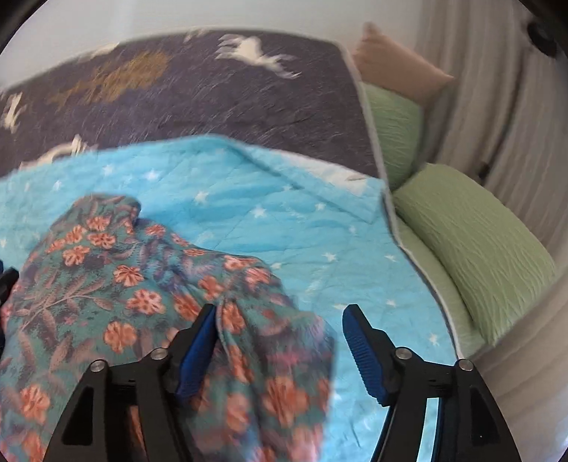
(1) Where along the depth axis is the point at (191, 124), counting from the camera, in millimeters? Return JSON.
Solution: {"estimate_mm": 435}
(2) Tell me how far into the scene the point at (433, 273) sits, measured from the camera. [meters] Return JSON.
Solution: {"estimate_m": 0.413}
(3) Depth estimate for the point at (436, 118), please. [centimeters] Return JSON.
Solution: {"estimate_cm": 73.4}
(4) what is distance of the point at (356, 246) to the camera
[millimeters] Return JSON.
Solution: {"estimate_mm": 379}
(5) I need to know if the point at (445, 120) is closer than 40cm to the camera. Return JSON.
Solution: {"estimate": false}
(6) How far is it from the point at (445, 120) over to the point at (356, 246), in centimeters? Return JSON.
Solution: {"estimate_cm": 82.1}
